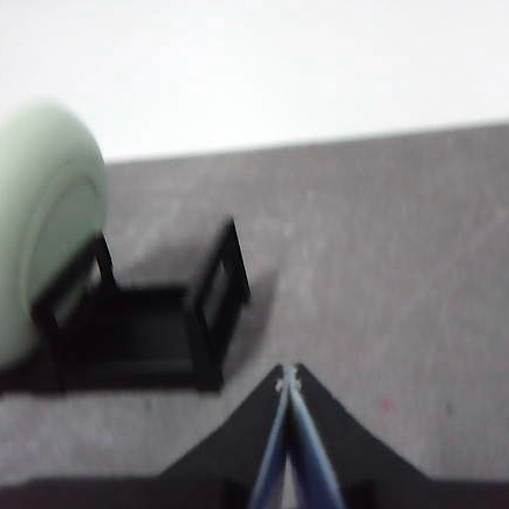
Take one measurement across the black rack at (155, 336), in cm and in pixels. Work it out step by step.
Real size ≈ 10.2 cm
Edge pixels: (77, 252), (80, 389)
Apparent size = √((80 - 77)² + (389 - 252)²) = 137 px
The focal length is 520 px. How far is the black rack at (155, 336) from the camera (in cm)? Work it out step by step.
Distance = focal length · real size / apparent size = 520 · 10.2 / 137 = 38.7 cm
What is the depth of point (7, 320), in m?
0.323
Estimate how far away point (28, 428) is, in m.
0.356
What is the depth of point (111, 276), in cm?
44.9
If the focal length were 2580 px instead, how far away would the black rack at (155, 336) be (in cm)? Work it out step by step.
Distance = focal length · real size / apparent size = 2580 · 10.2 / 137 = 192.1 cm
